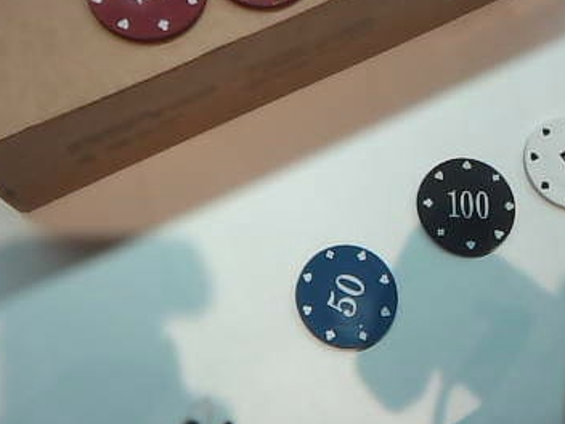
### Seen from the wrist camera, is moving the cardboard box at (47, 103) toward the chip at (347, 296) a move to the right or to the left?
Right

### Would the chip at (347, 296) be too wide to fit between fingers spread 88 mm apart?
No

